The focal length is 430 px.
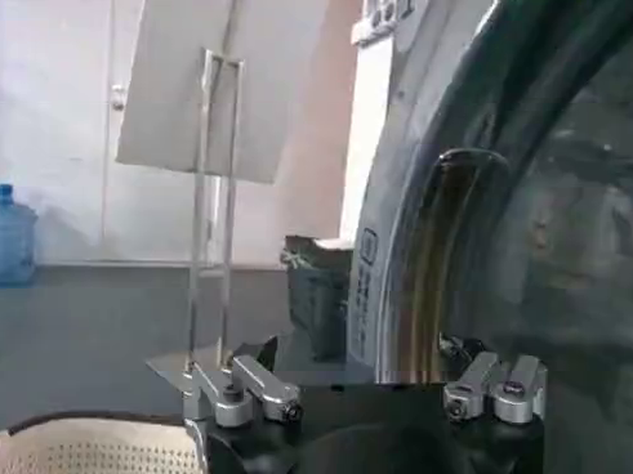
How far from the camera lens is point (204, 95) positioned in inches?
50.34

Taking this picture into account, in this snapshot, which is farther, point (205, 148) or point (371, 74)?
point (371, 74)

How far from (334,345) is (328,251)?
1.016 feet

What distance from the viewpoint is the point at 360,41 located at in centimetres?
192.4

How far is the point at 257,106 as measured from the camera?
139.6 centimetres

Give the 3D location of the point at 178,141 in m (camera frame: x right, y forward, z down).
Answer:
(-0.402, 1.279, -0.280)

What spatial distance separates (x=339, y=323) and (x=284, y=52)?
90.7 cm

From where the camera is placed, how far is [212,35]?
1.27m

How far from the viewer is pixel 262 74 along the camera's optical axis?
138.8cm

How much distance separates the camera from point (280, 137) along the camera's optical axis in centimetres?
146.5

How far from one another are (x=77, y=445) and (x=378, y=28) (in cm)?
181.0

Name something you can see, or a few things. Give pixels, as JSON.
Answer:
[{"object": "water bottle", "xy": [0, 231]}]

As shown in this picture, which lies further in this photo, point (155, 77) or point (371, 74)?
point (371, 74)

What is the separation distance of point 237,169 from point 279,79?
33.4 centimetres

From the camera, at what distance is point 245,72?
53.25 inches

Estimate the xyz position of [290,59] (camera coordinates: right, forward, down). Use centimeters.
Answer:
(-8.4, 143.9, -59.0)

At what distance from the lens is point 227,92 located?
1330 mm
